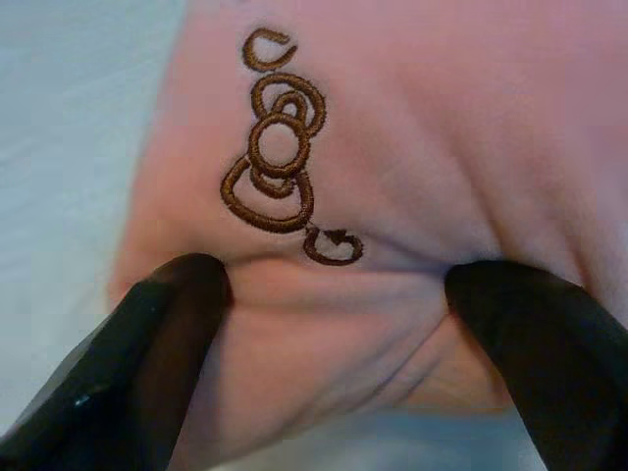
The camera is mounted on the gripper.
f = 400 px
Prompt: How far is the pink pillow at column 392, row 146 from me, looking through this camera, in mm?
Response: 79 millimeters

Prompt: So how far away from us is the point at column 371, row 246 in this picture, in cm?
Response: 8.8 centimeters

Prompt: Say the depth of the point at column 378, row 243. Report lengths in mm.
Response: 88 millimeters

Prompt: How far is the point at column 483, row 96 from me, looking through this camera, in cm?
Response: 7.5 centimeters

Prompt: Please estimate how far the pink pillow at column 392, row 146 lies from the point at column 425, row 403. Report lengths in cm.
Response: 6.4 centimeters

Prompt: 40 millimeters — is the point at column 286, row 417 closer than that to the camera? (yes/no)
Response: No

